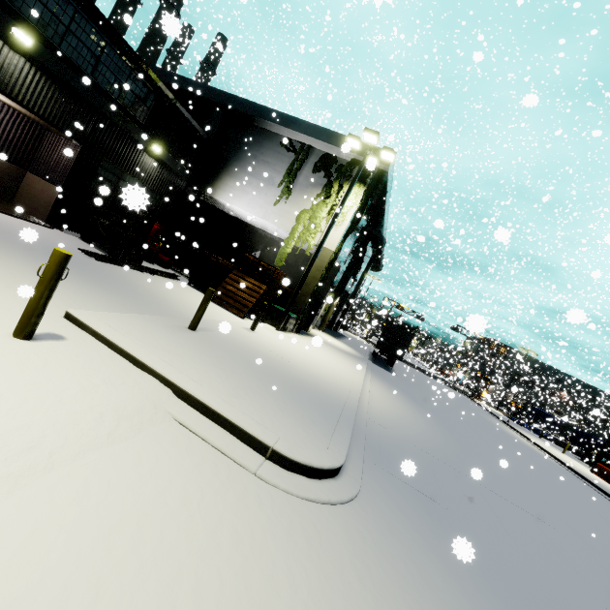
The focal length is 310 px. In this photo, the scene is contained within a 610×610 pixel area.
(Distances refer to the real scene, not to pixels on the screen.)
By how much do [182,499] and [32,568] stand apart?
1238mm

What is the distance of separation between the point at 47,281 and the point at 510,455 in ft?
63.7

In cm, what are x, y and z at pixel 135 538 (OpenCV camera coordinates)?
(-137, 189, 250)

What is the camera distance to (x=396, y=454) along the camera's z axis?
7.44m

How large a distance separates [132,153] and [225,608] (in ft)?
55.3

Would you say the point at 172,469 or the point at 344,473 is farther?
the point at 344,473

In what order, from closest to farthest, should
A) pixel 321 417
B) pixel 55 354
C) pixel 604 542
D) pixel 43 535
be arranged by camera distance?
pixel 43 535
pixel 55 354
pixel 321 417
pixel 604 542

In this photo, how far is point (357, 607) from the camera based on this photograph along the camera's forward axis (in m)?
2.92

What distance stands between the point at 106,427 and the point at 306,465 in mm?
2598

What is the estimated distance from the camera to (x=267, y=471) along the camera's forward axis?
4138mm

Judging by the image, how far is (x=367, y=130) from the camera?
13.5 m

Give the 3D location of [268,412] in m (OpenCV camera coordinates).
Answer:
(-0.63, 1.88, 5.40)

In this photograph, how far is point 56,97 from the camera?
35.8ft

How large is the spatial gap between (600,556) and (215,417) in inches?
407

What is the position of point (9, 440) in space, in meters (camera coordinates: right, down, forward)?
(-2.55, 1.16, 2.68)

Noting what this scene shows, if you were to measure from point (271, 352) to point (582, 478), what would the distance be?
23.6 m

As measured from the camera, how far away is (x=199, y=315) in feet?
25.9

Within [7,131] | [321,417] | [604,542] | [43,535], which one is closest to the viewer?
[43,535]

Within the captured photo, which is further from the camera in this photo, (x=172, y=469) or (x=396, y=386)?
(x=396, y=386)

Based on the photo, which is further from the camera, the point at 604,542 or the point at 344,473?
the point at 604,542

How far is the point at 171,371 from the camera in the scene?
4.99m

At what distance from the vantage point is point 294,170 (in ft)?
58.5

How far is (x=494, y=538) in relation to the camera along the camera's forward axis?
571 centimetres
